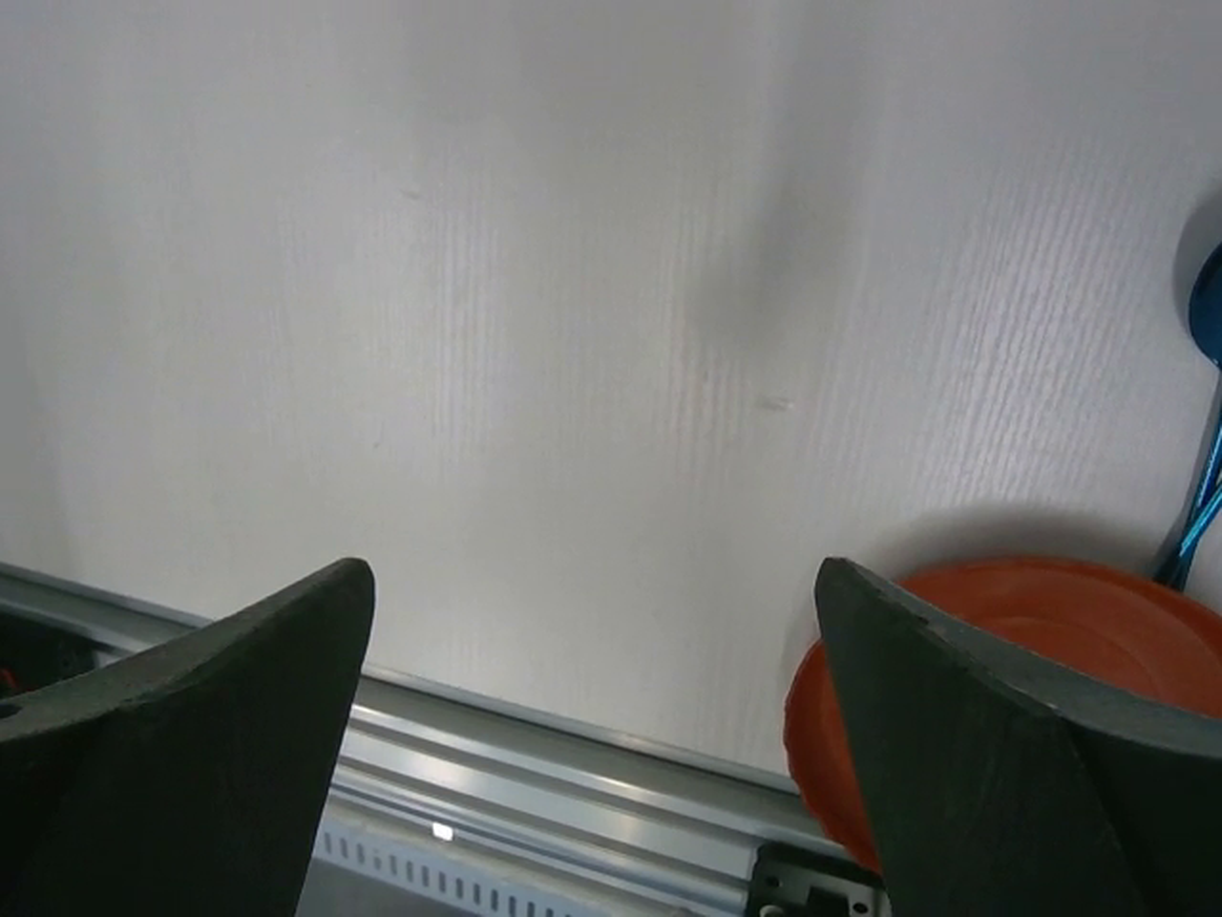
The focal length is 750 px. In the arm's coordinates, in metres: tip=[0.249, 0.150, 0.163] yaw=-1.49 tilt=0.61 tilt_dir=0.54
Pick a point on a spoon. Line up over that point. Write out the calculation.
Spoon: at (1207, 291)
Where the gripper would land: (713, 398)
Error right in the image ≈ 0.146 m
Error up in the image ≈ 0.047 m
Image right, in the arm's axes = (cos(yaw), sin(yaw)) = (cos(-1.49), sin(-1.49)) = (0.081, -0.997)
Image up, in the arm's axes = (-sin(yaw), cos(yaw)) = (0.997, 0.081)
Move = error right × image right + error up × image up = 0.146 × (0.081, -0.997) + 0.047 × (0.997, 0.081) = (0.059, -0.142) m
Goal = tip + move = (0.249, 0.150) + (0.059, -0.142) = (0.308, 0.008) m
Length of the move = √(0.059² + (-0.142)²) = 0.154 m
Lined up before moving (within 0.02 m)? 0.154 ≥ 0.02, so no
